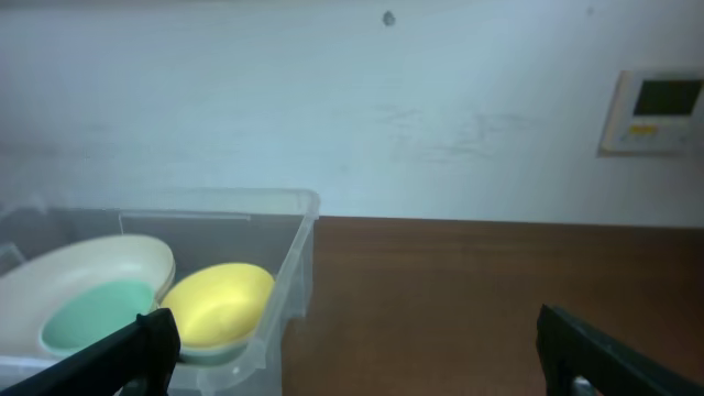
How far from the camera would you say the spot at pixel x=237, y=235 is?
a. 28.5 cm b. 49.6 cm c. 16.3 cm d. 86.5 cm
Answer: b
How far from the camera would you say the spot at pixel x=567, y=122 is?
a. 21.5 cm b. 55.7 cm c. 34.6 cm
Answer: b
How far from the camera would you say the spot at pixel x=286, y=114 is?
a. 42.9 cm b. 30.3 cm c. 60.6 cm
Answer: c
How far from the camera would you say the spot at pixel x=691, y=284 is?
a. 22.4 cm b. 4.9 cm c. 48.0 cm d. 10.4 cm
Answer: c
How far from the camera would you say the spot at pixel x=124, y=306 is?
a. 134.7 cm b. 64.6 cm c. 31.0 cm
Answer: c
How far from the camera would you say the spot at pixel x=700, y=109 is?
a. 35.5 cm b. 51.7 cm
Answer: b
